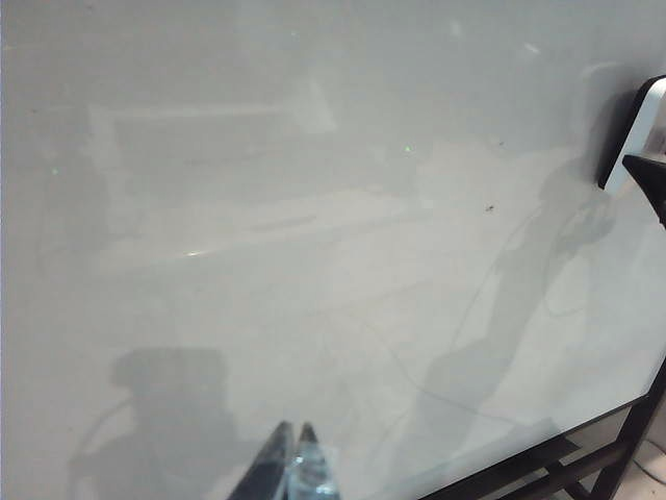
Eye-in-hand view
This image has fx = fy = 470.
### Give me the depth of the whiteboard @ (312, 208). Use centimeters. Answer in JSON.
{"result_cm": 38.4}

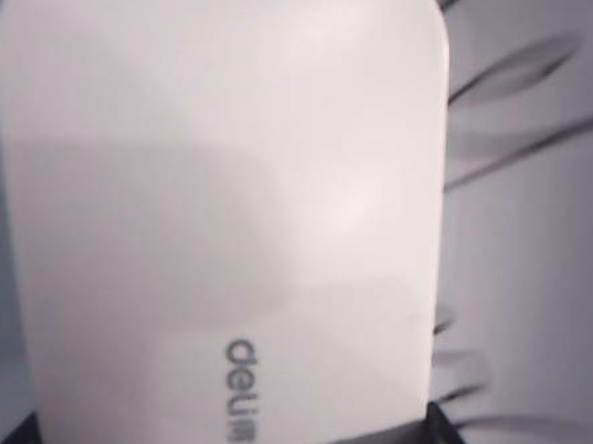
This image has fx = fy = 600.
### Give me the depth of the eraser @ (224, 219). Use centimeters. Answer in JSON.
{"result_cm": 8.7}

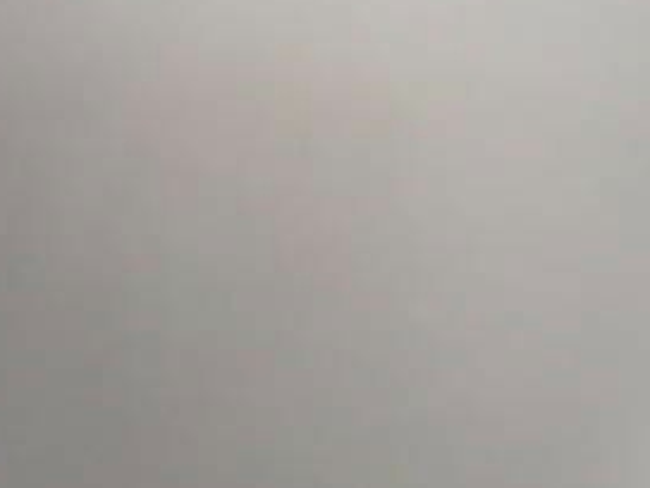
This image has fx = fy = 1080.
### Give me the depth of the eraser @ (323, 254). Use centimeters. Answer in JSON.
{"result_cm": 8.1}

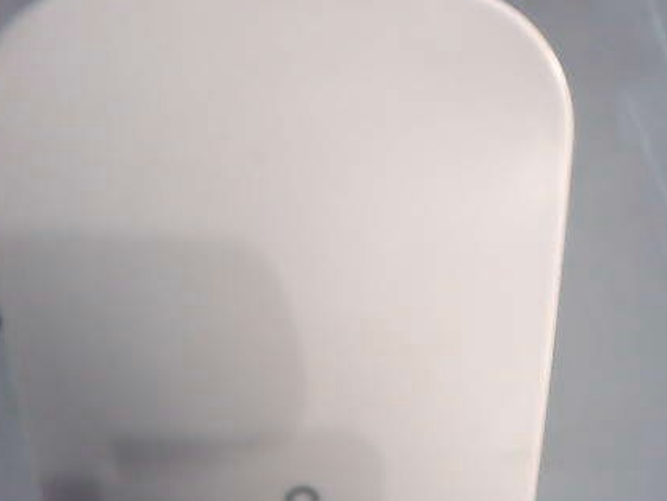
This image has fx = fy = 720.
### Give me the depth of the whiteboard eraser @ (273, 295). Use centimeters. Answer in JSON.
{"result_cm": 8.3}

